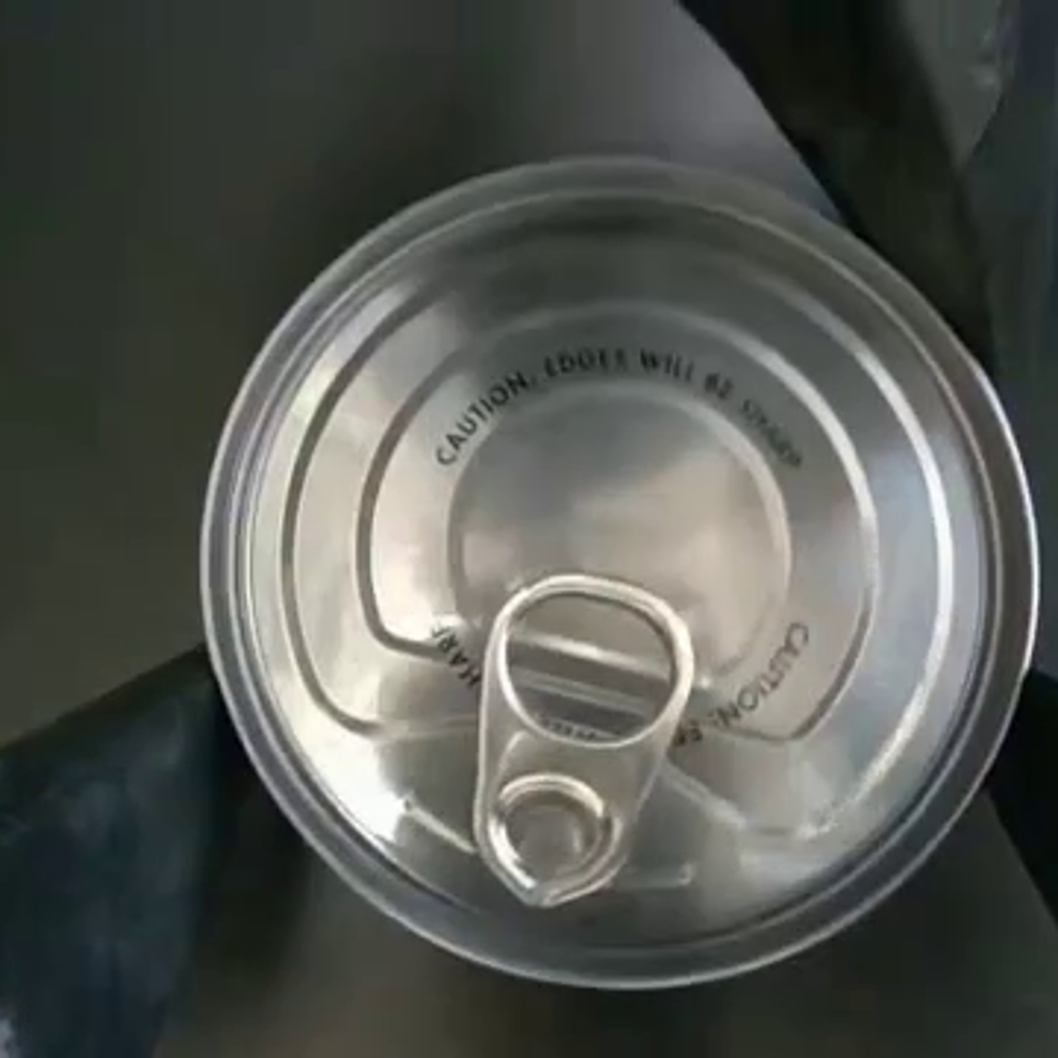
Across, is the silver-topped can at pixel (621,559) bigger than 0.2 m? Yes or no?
No.
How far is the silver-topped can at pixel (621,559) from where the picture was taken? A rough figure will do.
10 cm.
